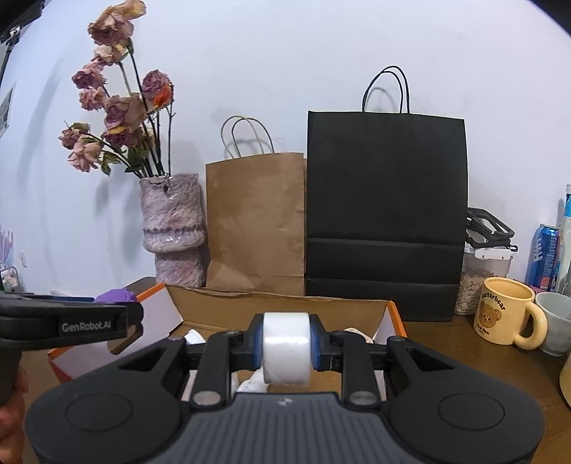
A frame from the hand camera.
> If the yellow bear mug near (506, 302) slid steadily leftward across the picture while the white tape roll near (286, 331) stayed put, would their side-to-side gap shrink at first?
Yes
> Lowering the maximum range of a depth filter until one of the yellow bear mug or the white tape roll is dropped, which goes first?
The yellow bear mug
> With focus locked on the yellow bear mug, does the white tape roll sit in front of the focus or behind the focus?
In front of the focus
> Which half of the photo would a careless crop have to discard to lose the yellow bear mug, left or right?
Right
